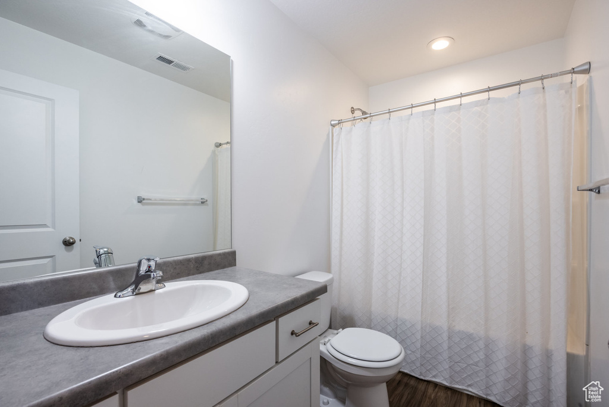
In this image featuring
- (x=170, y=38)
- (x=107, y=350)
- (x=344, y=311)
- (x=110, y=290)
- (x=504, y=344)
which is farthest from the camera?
(x=344, y=311)

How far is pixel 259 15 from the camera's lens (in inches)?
65.7

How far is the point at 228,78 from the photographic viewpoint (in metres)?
1.46

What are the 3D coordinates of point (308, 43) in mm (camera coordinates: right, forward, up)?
(32, 2090, 1160)

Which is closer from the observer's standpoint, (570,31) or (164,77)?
(164,77)

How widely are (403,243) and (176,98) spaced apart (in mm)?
1611

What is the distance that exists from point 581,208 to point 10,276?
97.3 inches

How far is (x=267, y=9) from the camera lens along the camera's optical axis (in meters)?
1.74

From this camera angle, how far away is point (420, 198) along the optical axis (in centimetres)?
193

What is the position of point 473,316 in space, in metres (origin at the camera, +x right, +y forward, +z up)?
(1.04, 1.78, -0.70)

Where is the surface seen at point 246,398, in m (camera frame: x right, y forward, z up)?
(-0.16, 0.78, -0.53)

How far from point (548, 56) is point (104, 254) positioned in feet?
10.2

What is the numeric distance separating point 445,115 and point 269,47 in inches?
47.0

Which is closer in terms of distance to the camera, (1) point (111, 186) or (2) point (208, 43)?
(1) point (111, 186)

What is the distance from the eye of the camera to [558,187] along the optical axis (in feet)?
4.99

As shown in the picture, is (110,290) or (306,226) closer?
(110,290)

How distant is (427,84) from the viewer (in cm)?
267

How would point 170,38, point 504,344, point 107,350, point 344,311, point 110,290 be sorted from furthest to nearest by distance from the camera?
1. point 344,311
2. point 504,344
3. point 170,38
4. point 110,290
5. point 107,350

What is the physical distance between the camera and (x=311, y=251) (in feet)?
6.99

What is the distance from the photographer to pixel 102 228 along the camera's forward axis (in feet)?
3.37

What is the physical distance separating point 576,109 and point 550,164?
0.99 feet

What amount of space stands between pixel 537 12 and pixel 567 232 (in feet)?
4.63

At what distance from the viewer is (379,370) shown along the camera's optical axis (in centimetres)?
141
